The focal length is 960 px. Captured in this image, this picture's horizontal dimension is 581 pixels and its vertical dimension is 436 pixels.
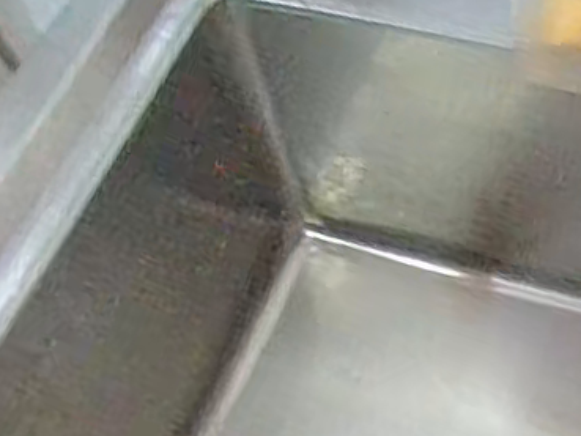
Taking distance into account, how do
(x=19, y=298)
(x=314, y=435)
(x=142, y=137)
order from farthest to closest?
1. (x=314, y=435)
2. (x=142, y=137)
3. (x=19, y=298)

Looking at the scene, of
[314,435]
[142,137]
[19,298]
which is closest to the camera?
[19,298]

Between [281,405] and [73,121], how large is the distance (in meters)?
0.326

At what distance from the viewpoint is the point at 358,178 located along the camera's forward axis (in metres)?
0.824

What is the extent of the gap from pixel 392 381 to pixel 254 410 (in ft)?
0.378

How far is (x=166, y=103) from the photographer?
628 millimetres

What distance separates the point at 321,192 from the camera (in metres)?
0.825

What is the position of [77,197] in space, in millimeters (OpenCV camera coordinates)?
(-118, -12, 576)

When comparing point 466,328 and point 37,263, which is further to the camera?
point 466,328

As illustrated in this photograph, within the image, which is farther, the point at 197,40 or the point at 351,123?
the point at 351,123

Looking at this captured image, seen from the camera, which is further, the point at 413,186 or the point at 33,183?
the point at 413,186

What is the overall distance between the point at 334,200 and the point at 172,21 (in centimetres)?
24.8

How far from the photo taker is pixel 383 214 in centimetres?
82.6

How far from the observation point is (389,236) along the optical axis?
0.833 m

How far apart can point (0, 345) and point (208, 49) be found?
229 mm

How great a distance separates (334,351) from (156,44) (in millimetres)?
333

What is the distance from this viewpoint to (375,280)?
2.788ft

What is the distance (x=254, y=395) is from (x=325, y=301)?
0.330ft

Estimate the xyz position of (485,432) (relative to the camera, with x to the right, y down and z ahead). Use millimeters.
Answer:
(159, 175, 778)

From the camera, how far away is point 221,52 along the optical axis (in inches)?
26.13

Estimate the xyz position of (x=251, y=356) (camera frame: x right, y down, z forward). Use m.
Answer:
(-0.031, 0.116, 0.833)

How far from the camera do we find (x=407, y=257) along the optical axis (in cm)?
83.2

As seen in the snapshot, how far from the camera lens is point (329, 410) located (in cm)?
81.0
